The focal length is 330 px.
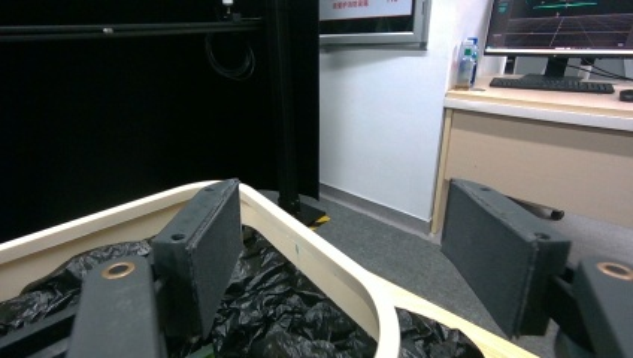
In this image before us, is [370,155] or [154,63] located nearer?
[154,63]

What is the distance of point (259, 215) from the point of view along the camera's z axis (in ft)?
0.64

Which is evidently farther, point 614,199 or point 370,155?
point 370,155

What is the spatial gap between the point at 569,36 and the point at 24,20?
6.483 feet

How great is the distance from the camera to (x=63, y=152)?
113.7 centimetres

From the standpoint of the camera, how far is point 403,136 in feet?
5.21

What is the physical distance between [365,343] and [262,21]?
1.57 m

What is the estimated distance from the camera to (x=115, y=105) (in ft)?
3.98

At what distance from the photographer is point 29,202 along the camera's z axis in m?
1.10

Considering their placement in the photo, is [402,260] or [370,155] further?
[370,155]

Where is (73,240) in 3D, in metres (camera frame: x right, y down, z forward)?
(-0.134, 0.035, 0.178)

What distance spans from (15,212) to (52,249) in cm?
126.1

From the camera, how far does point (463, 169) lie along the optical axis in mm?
1478

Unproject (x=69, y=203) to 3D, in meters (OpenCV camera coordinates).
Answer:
(-0.915, 0.092, 1.197)

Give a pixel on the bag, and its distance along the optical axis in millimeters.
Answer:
(299, 313), 161 millimeters

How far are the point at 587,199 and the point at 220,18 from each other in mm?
1629

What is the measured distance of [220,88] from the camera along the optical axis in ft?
4.97

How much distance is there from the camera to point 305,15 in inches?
55.31
